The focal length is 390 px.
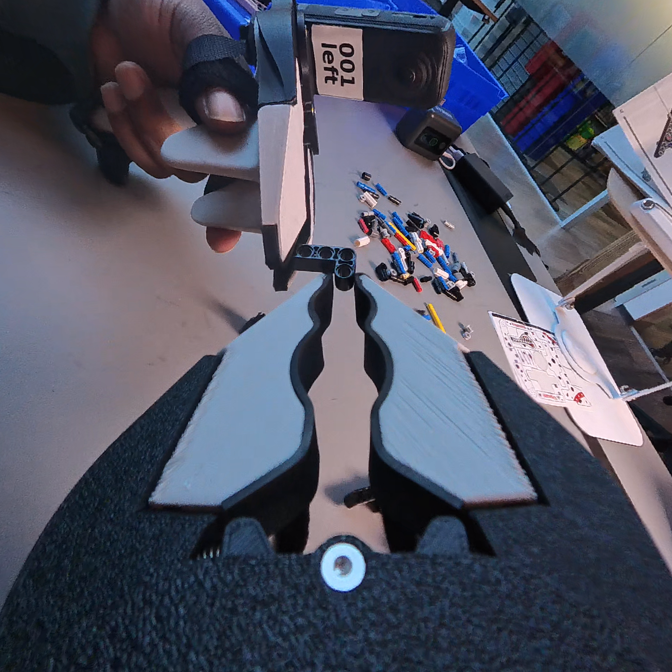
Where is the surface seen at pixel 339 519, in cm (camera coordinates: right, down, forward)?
(0.2, 9.6, 21.1)

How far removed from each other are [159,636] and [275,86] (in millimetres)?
169

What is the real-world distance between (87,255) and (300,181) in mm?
128

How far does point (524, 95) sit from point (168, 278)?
562.1 cm

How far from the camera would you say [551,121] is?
166.34 inches

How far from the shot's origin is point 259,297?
256 mm

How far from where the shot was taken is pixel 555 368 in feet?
1.443

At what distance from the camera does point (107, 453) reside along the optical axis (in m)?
0.074

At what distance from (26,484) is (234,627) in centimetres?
14.6

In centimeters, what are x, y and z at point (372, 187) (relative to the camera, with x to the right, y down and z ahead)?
(4.1, -16.6, 42.4)

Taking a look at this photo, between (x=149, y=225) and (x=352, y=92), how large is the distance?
149mm

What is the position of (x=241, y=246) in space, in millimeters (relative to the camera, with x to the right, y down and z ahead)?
(-65, -63, 270)

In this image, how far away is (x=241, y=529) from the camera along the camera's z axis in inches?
2.40

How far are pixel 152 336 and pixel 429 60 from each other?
211 mm

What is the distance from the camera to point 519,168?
4.043 metres

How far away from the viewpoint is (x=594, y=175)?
4.560m

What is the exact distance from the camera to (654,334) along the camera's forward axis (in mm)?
3367

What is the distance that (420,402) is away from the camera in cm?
8.2
